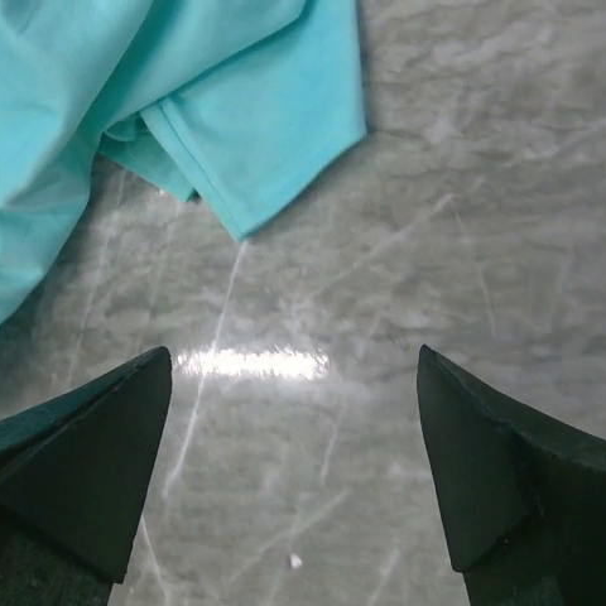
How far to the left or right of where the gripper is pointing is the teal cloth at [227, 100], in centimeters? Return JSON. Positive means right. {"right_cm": -3.3}
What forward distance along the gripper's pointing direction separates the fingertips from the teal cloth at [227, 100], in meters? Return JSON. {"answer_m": 0.135}
